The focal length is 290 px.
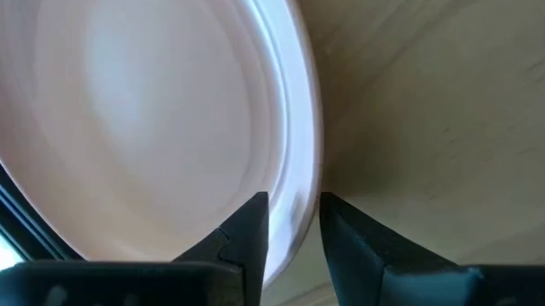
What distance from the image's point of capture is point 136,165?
15.0cm

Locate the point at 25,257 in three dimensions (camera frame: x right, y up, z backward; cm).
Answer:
(-20.7, -8.7, -24.0)

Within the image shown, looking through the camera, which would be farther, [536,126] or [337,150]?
[337,150]

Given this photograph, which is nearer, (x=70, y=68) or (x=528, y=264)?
(x=528, y=264)

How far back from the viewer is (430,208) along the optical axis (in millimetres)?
102

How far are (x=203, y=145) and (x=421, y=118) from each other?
8.6cm

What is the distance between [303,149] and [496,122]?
57 mm

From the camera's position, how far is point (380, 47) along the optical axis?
0.293 ft

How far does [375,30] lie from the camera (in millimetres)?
88

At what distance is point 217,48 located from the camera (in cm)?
10.7

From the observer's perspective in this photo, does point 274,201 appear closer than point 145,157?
Yes

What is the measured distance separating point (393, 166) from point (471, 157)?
0.076 ft

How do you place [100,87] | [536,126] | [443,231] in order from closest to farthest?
[536,126], [443,231], [100,87]

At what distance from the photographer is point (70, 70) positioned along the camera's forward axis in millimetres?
144

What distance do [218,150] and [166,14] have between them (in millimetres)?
56

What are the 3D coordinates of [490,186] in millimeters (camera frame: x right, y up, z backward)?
(69, -11, -91)

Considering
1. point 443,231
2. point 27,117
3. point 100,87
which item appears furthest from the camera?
point 27,117

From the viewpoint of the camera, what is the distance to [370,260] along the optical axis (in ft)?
0.21

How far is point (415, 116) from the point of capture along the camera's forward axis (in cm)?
9.3

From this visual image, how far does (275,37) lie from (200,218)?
95 millimetres

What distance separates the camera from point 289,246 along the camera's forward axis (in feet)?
0.35

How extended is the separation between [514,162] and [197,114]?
11.2 cm

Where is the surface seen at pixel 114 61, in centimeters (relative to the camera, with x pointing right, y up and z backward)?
(-7.1, 4.1, -12.9)
